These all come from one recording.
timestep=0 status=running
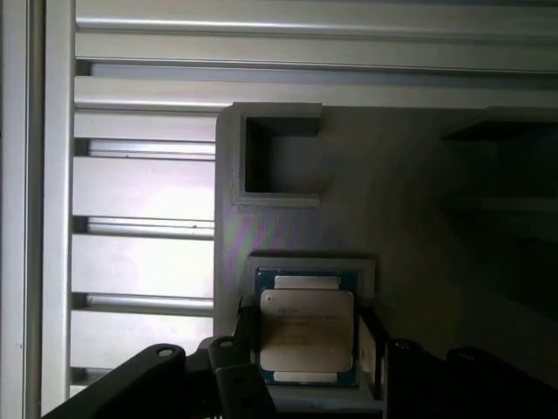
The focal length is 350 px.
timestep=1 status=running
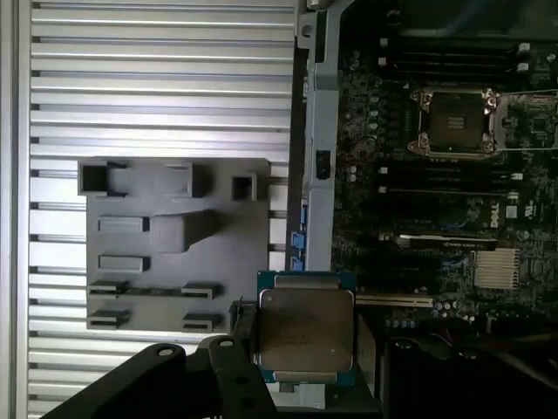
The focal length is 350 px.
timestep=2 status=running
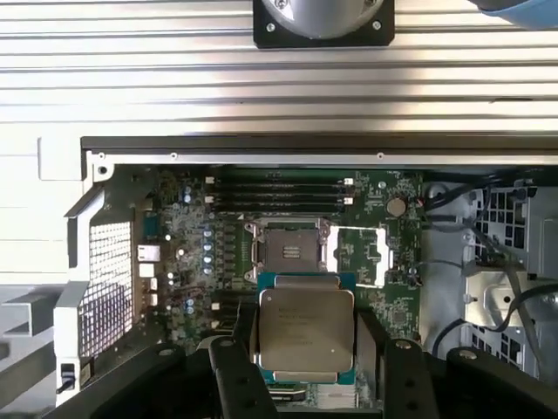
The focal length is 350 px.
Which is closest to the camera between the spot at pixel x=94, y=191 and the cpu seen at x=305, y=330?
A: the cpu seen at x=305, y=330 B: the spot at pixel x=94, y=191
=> A
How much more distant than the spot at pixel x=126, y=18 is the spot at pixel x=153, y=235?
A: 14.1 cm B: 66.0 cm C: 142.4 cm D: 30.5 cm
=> A
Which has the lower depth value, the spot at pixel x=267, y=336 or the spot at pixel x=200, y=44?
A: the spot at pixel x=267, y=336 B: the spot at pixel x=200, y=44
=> A
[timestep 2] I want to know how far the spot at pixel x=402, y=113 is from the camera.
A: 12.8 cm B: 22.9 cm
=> B
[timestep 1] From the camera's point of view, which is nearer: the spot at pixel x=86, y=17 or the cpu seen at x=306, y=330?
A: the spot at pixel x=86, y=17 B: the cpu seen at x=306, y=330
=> B
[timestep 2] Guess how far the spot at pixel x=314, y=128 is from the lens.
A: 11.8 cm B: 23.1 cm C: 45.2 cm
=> B
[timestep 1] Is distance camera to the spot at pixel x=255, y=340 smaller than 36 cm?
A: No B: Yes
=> B
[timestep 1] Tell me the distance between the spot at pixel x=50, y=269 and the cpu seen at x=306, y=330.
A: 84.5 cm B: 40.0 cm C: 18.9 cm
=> B
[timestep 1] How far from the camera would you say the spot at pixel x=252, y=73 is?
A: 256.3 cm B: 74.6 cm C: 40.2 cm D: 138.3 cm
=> C
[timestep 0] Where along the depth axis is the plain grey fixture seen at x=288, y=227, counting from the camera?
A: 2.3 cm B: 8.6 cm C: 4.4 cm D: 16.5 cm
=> D
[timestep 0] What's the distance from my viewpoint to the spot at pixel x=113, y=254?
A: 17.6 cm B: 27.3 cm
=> A
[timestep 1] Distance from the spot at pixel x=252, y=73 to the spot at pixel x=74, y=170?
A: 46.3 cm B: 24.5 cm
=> B
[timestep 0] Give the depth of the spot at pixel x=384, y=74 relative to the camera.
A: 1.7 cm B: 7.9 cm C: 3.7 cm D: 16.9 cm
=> D
